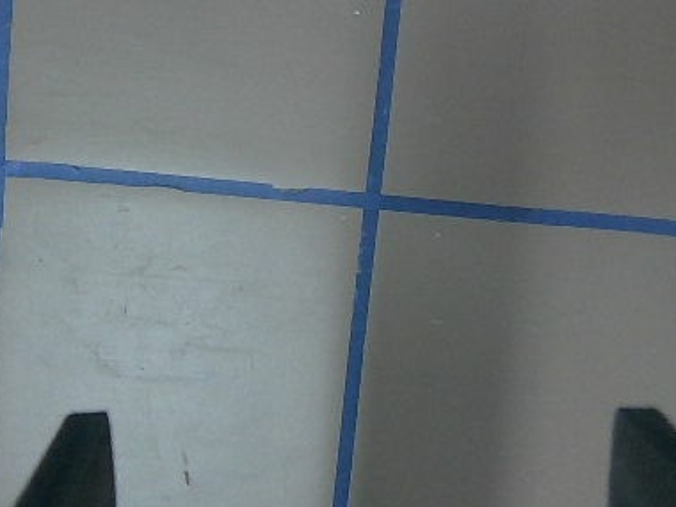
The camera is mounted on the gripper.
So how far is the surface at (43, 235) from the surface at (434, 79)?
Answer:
266 mm.
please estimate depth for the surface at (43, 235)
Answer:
523 mm.
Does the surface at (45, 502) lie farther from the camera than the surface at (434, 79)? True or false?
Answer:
False.
